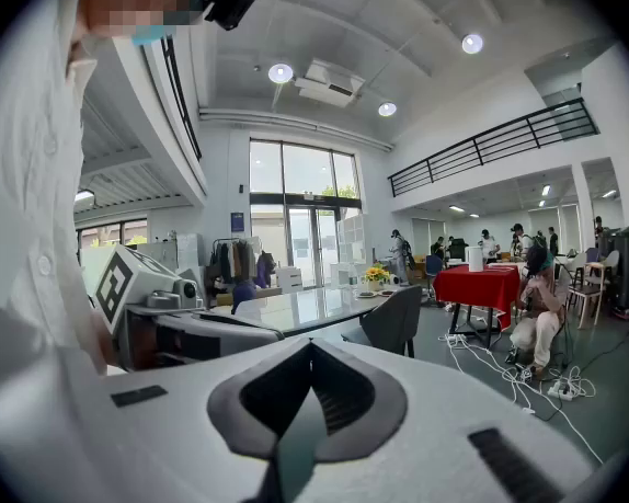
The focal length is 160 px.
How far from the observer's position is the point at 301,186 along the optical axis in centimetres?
465.2

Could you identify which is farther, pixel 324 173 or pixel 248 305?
pixel 324 173

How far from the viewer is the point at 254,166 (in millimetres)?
4094

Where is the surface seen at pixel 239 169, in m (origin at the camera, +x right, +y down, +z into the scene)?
(-1.879, -2.087, 3.727)

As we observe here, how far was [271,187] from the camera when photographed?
426.2cm

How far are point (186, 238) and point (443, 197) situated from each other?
21.536 ft

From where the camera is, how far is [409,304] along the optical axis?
0.86 metres

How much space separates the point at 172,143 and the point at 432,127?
20.916ft

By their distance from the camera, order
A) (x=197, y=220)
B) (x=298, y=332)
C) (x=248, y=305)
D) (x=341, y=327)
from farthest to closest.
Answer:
1. (x=197, y=220)
2. (x=341, y=327)
3. (x=248, y=305)
4. (x=298, y=332)

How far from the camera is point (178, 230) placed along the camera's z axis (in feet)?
10.08

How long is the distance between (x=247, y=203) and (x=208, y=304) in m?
2.46

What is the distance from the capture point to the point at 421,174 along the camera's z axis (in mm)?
4502

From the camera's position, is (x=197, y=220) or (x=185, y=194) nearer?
(x=185, y=194)

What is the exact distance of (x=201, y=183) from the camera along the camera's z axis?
282.3cm

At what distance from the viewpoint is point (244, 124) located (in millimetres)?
3802

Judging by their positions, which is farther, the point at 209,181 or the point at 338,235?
the point at 338,235

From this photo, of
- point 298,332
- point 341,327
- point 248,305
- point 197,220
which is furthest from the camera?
point 197,220

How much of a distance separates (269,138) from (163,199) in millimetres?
3279

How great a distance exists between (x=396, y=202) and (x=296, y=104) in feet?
14.99

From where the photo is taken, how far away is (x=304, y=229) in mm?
4660

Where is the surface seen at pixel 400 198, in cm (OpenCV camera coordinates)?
(301.2, -185.5, 532.4)

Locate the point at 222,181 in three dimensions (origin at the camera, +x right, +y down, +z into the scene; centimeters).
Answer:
(-221.0, -172.0, 355.1)

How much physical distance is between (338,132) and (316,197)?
2304mm
